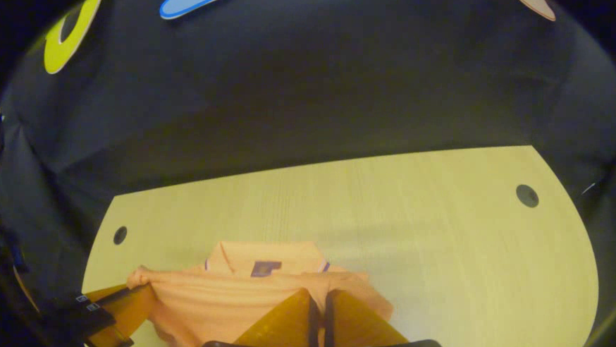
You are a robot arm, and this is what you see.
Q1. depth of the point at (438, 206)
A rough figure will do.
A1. 31 cm

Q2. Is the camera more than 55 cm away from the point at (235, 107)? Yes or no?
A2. no

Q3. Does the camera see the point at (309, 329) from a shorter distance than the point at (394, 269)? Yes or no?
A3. yes

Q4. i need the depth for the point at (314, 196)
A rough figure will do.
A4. 38 cm

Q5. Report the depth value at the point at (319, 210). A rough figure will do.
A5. 36 cm

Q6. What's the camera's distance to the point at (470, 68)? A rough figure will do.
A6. 23 cm

